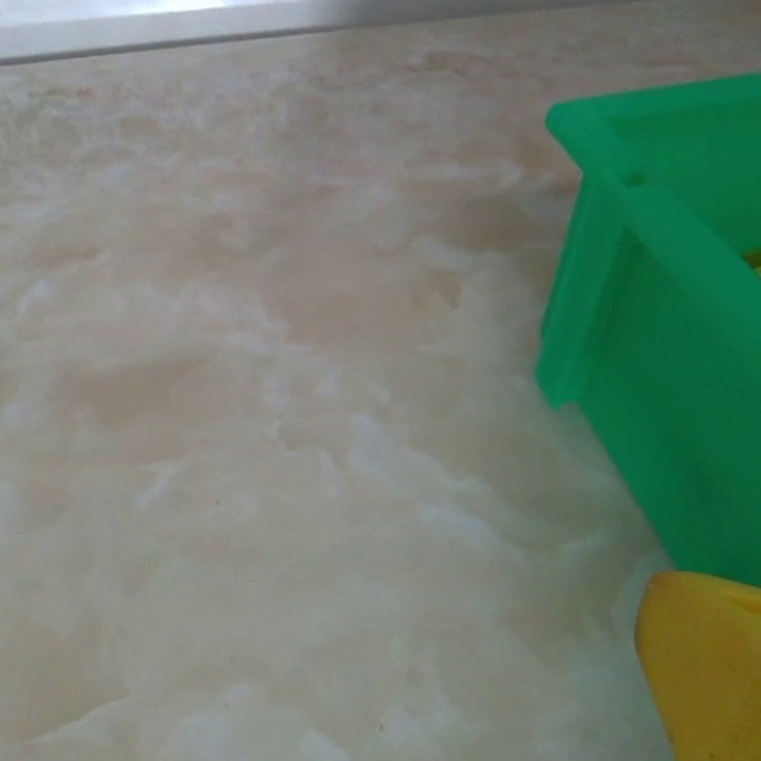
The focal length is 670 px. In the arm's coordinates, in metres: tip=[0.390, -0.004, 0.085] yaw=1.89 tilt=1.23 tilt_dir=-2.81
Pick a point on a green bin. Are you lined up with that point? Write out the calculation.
Green bin: pixel (719, 404)
Going straight down, the gripper lands at: (319, 746)
Offset right in the image ≈ 0.084 m
Offset up in the image ≈ 0.047 m
Image right, in the arm's axes = (cos(yaw), sin(yaw)) = (cos(1.89), sin(1.89)) = (-0.314, 0.949)
Image up, in the arm's axes = (-sin(yaw), cos(yaw)) = (-0.949, -0.314)
Move = offset right × image right + offset up × image up = 0.084 × (-0.314, 0.949) + 0.047 × (-0.949, -0.314) = (-0.071, 0.065) m
Target = tip + move = (0.390, -0.004) + (-0.071, 0.065) = (0.319, 0.061) m
Distance to move = √((-0.071)² + 0.065²) = 0.096 m
Lined up (within 0.02 m)? 0.096 ≥ 0.02, so no
